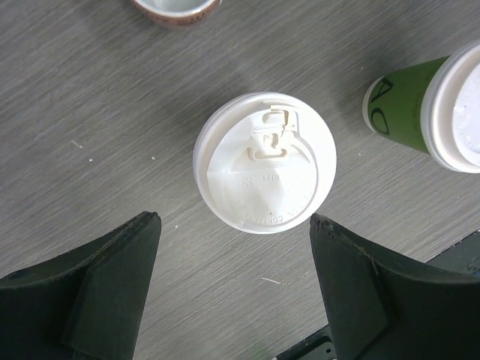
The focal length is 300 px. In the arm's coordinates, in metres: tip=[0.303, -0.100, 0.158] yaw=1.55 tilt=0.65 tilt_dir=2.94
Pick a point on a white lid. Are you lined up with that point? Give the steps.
White lid: pixel (265, 153)
Spot straight below the gripper: (228, 202)
Gap right in the image ≈ 0.022 m
Gap up in the image ≈ 0.028 m
Image right, in the arm's axes = (cos(yaw), sin(yaw)) = (cos(1.55), sin(1.55)) = (0.021, 1.000)
Image up, in the arm's axes = (-sin(yaw), cos(yaw)) = (-1.000, 0.021)
Move = gap right × image right + gap up × image up = 0.022 × (0.021, 1.000) + 0.028 × (-1.000, 0.021) = (-0.028, 0.023) m
Target = tip + move = (0.303, -0.100) + (-0.028, 0.023) = (0.275, -0.077) m
Length of the move = √((-0.028)² + 0.023²) = 0.036 m
Lined up (within 0.02 m)? 0.036 ≥ 0.02, so no
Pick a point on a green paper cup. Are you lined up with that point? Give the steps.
Green paper cup: pixel (422, 106)
Spot straight below the gripper: (228, 202)
Gap right in the image ≈ 0.135 m
Gap up in the image ≈ 0.056 m
Image right, in the arm's axes = (cos(yaw), sin(yaw)) = (cos(1.55), sin(1.55)) = (0.021, 1.000)
Image up, in the arm's axes = (-sin(yaw), cos(yaw)) = (-1.000, 0.021)
Move = gap right × image right + gap up × image up = 0.135 × (0.021, 1.000) + 0.056 × (-1.000, 0.021) = (-0.053, 0.136) m
Target = tip + move = (0.303, -0.100) + (-0.053, 0.136) = (0.250, 0.036) m
Length of the move = √((-0.053)² + 0.136²) = 0.146 m
Lined up (within 0.02 m)? 0.146 ≥ 0.02, so no
